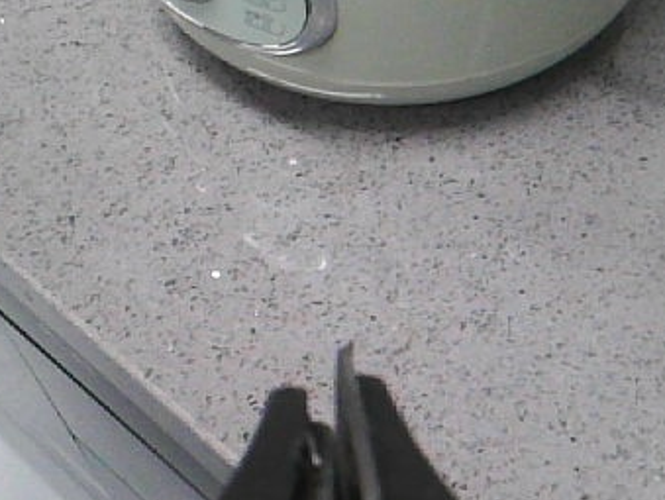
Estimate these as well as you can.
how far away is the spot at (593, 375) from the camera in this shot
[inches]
14.0 in

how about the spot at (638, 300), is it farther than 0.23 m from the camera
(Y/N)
Y

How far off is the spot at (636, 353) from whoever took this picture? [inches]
14.2 in

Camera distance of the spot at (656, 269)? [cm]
38.0 cm

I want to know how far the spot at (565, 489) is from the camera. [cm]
33.4 cm

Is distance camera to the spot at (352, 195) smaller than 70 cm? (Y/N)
Y

